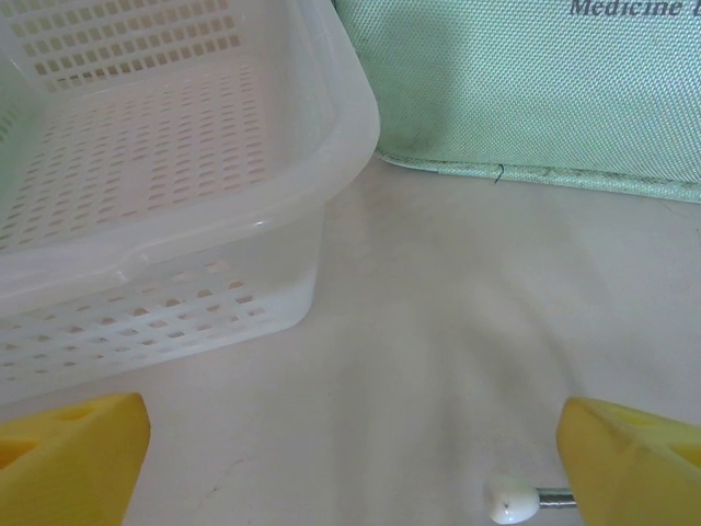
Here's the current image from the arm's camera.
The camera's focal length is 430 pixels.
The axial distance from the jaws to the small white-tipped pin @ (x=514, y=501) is 1 cm.
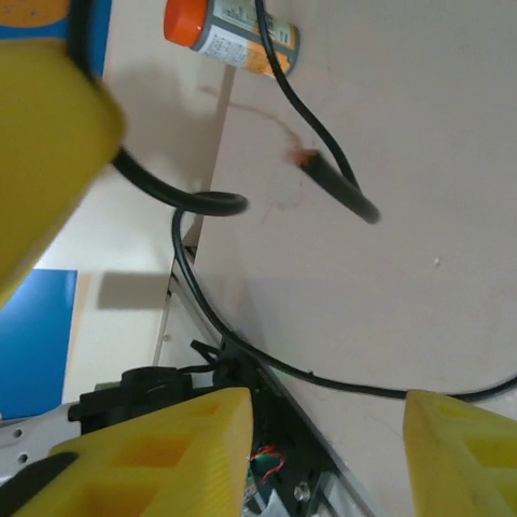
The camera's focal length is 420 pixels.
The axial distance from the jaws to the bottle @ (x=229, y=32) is 32 cm.
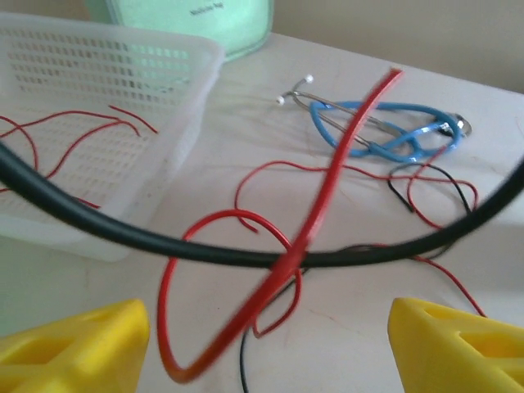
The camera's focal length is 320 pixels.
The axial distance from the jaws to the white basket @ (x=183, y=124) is 19 cm.
